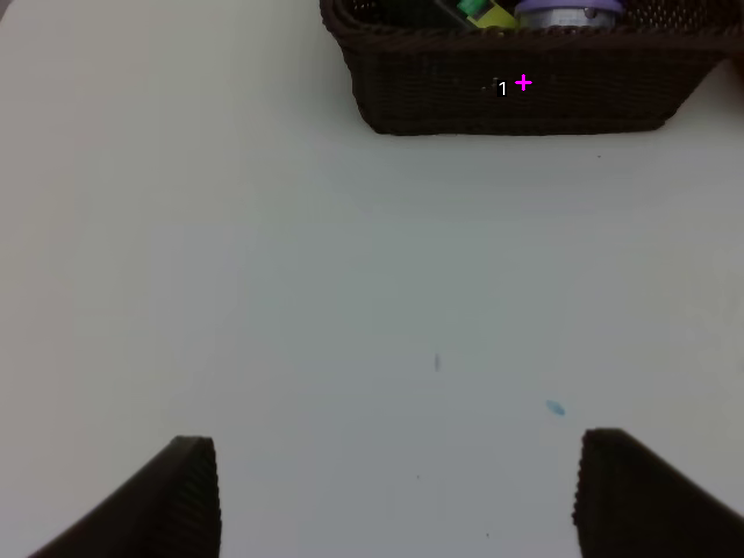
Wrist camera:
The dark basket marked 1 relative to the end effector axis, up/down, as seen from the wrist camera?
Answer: 1.1 cm up
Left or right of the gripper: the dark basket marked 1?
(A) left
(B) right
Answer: B
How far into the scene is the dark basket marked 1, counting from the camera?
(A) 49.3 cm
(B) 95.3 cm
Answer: A
